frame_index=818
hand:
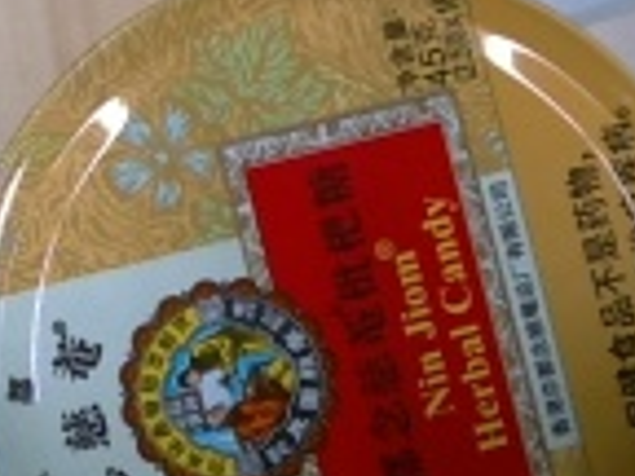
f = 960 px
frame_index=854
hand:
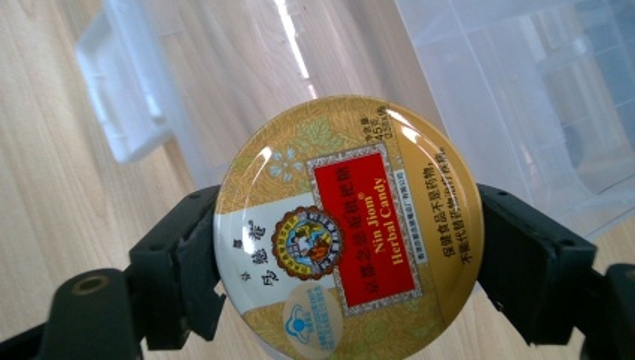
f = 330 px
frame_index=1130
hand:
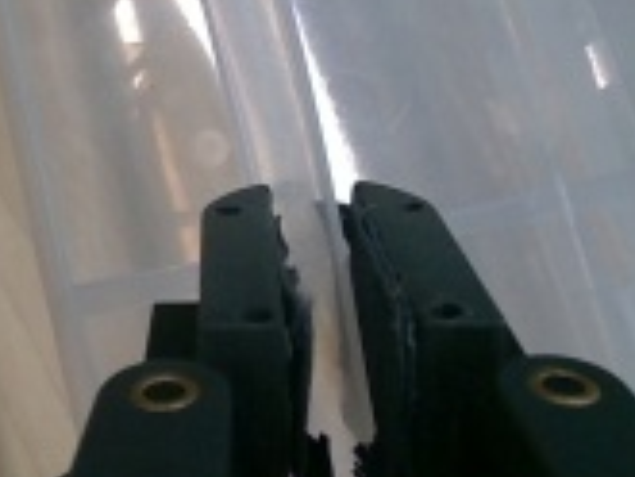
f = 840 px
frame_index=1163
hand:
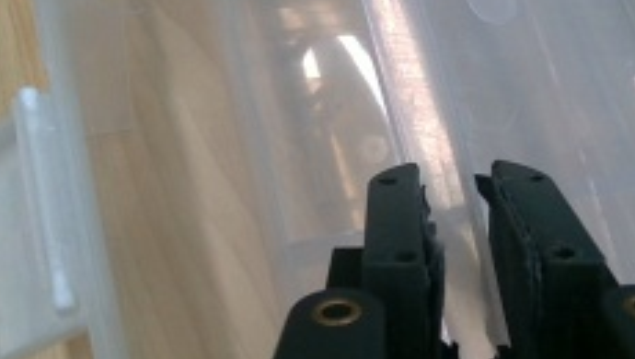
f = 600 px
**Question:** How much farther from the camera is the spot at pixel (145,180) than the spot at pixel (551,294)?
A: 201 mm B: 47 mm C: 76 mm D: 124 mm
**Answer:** A: 201 mm

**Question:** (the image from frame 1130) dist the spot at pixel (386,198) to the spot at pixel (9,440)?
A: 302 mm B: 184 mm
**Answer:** B: 184 mm

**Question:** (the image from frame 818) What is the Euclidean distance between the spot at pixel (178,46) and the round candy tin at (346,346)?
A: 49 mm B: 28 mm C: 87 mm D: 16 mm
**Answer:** B: 28 mm

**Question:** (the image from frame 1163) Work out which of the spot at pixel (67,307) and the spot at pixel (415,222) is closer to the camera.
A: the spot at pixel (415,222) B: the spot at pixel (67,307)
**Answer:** A: the spot at pixel (415,222)

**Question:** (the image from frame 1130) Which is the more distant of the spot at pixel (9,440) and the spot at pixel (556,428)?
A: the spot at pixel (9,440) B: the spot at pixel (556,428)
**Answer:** A: the spot at pixel (9,440)

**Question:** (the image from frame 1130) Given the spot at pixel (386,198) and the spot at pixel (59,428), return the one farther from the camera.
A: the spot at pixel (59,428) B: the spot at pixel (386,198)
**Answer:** A: the spot at pixel (59,428)

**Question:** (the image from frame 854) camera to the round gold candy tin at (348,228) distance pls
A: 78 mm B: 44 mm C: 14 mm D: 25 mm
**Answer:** A: 78 mm

